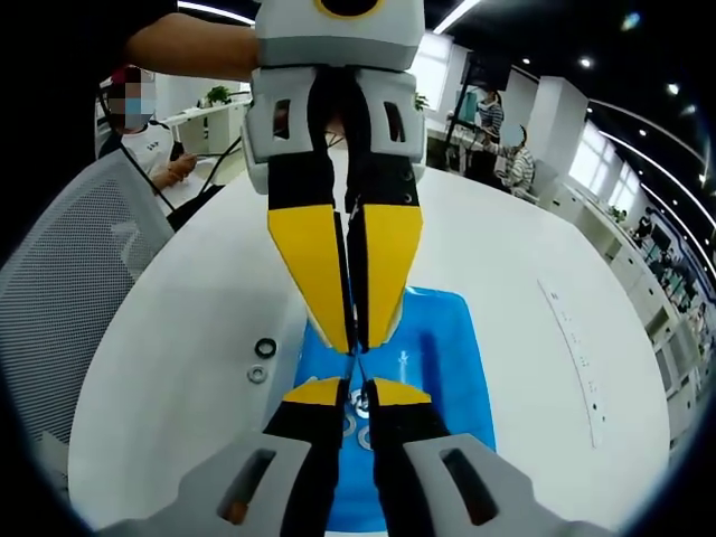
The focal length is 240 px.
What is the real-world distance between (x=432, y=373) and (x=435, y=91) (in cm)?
436.3

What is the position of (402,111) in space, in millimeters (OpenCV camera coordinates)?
(19, -72, 86)

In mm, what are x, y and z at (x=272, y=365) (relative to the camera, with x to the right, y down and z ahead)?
(-70, 73, 170)

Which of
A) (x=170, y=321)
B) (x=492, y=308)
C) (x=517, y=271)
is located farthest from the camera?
(x=517, y=271)

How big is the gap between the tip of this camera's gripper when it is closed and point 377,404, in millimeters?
43

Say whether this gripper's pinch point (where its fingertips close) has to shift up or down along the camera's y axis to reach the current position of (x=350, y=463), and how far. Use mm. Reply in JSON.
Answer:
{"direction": "down", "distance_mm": 68}

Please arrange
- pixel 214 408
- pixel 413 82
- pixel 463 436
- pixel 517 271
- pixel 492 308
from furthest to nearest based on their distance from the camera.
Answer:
1. pixel 517 271
2. pixel 492 308
3. pixel 214 408
4. pixel 413 82
5. pixel 463 436

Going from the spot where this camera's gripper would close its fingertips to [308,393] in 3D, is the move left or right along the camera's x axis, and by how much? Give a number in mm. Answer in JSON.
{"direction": "left", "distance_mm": 25}

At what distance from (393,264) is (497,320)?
0.772 feet

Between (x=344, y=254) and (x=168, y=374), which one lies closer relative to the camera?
(x=344, y=254)

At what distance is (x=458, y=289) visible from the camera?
271 millimetres

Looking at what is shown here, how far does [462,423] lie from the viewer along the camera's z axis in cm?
13.1

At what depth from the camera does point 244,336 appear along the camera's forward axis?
0.601ft

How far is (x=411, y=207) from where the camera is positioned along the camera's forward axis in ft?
0.25

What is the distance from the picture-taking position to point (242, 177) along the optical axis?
408 mm

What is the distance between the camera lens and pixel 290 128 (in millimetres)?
75

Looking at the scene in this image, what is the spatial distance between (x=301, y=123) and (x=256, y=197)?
1.065 feet

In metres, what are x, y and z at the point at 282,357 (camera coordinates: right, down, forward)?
(-0.063, 0.068, 0.177)

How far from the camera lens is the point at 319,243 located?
0.227ft

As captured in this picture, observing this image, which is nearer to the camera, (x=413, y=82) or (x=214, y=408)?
(x=413, y=82)

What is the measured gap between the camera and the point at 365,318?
74 millimetres

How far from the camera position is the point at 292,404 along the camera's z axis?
76mm

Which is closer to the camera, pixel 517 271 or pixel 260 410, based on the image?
pixel 260 410

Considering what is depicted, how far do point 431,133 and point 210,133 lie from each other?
2946 millimetres

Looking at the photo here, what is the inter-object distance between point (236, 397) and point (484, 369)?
0.725ft

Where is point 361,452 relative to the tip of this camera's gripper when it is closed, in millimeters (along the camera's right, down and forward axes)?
(-3, 62, 4)

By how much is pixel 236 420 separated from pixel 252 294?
0.12 metres
